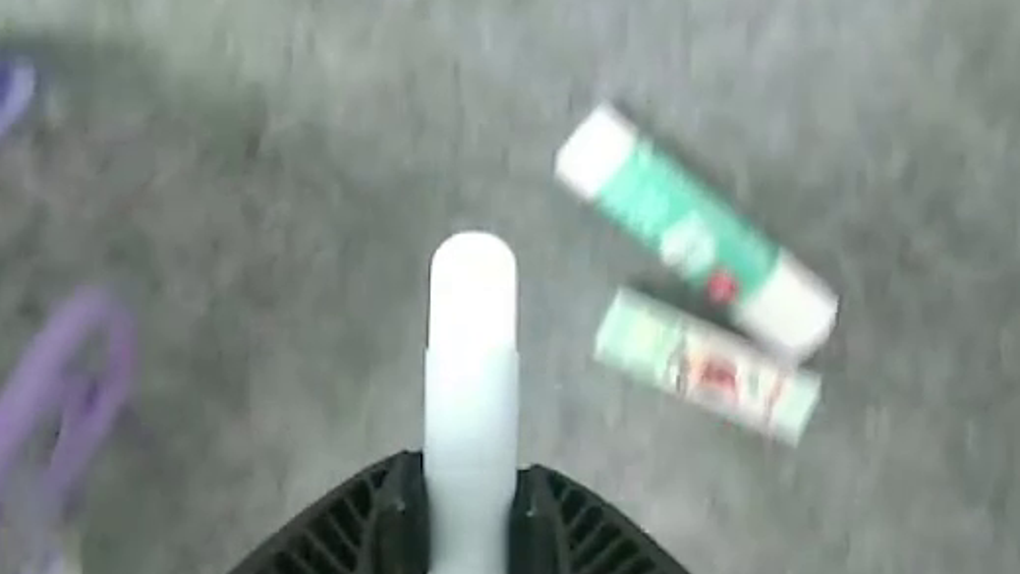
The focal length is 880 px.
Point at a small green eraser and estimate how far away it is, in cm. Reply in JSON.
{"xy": [675, 352], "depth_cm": 22.8}
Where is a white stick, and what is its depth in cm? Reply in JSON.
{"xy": [472, 362], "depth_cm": 12.0}
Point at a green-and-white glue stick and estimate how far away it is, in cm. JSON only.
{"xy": [783, 305], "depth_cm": 22.6}
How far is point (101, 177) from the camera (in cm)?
23.2
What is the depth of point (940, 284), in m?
0.24
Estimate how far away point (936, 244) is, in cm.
24.3
